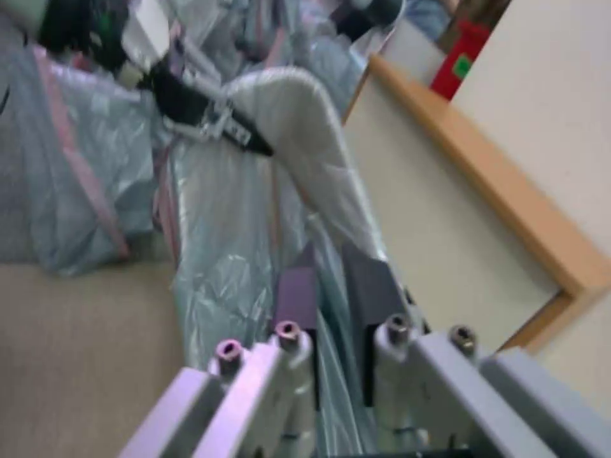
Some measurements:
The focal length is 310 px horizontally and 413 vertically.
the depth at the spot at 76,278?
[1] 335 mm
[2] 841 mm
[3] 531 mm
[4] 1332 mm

[3]

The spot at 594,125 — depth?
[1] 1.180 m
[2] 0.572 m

[2]

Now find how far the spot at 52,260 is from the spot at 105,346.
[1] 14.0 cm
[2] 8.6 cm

[1]

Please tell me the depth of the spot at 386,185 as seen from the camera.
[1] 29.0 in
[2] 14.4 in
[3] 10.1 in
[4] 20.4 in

[4]

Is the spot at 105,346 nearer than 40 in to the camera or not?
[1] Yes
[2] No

[1]

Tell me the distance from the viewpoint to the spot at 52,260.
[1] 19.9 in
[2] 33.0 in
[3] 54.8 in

[1]

